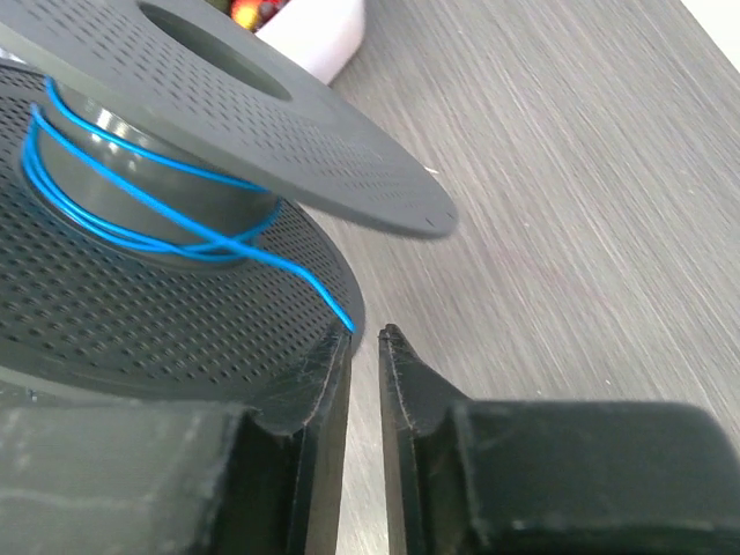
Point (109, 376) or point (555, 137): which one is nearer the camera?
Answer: Point (109, 376)
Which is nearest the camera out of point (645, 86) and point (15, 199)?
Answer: Point (15, 199)
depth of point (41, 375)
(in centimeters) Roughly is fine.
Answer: Approximately 10 cm
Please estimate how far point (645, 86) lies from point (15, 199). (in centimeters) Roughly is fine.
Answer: Approximately 53 cm
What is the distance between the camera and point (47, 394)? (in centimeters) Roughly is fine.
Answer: Approximately 10 cm
